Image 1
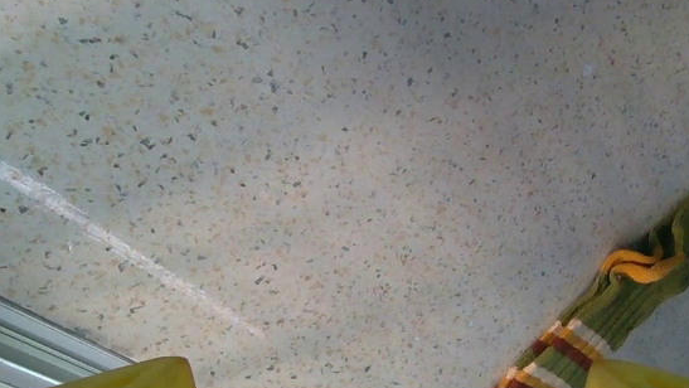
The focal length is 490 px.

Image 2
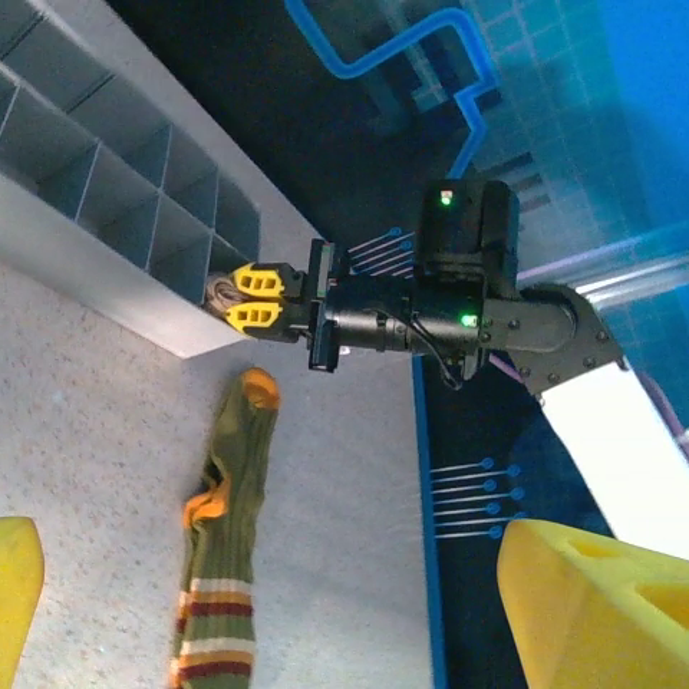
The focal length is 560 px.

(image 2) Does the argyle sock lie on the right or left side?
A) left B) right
A)
